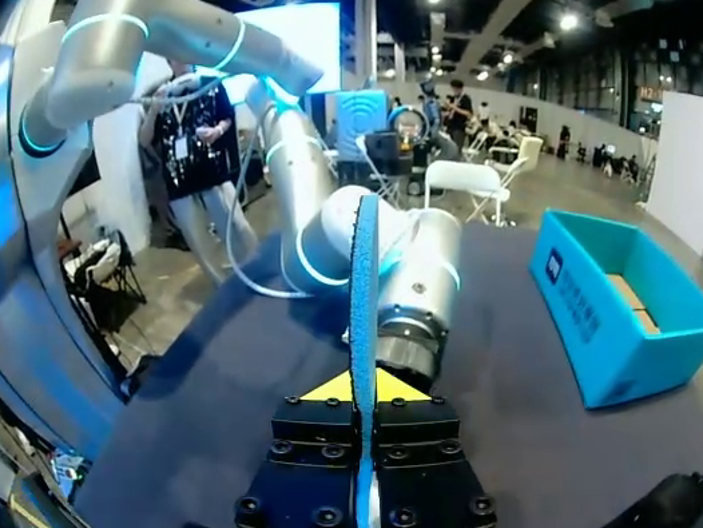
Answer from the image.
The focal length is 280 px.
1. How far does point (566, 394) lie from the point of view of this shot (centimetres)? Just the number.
27.0
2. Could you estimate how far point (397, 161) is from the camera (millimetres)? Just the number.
2416
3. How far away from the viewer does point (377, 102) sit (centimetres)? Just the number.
262.1
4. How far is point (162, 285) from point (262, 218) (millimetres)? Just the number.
1376
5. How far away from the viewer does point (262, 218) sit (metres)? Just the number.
3.003
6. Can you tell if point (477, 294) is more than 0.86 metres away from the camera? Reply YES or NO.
NO
